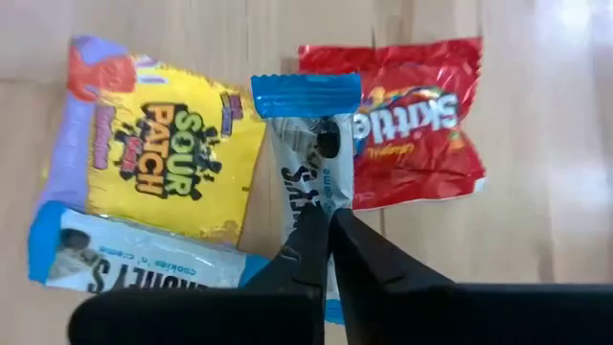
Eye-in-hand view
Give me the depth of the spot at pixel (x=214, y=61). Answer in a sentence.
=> From the look of it, the spot at pixel (x=214, y=61) is 5.4 inches from the camera.
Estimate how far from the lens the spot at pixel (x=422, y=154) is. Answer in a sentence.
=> The camera sees the spot at pixel (x=422, y=154) at a depth of 5.3 inches.
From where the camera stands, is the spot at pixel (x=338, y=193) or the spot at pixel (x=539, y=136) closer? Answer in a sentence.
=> In the comparison between the spot at pixel (x=338, y=193) and the spot at pixel (x=539, y=136), the closer to the camera is the spot at pixel (x=338, y=193).
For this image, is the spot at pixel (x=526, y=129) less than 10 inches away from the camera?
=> yes
